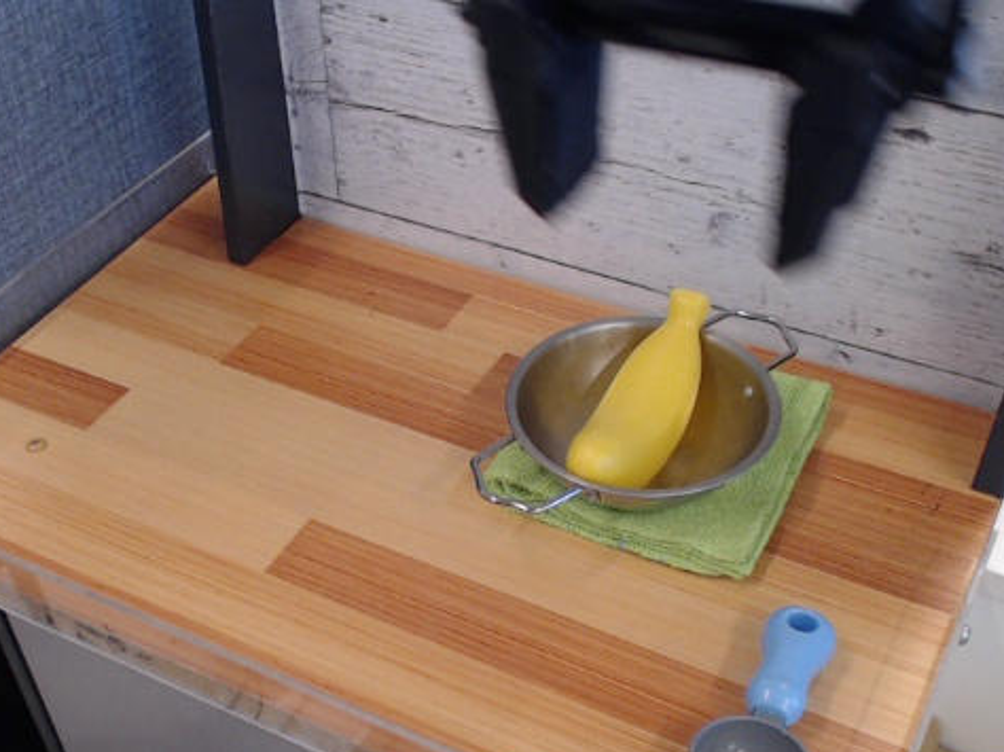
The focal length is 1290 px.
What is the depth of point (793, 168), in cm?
24.4
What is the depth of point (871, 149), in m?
0.259
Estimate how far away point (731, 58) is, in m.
0.244
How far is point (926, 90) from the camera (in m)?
0.229
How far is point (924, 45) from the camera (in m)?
0.225
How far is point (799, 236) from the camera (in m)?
0.255
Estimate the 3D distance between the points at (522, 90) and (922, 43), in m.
0.078
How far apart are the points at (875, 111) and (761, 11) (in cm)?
2.8
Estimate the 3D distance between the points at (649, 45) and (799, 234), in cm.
4.7
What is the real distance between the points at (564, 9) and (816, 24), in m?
0.050
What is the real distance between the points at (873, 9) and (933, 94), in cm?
1.9
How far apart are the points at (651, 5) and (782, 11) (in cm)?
2.5
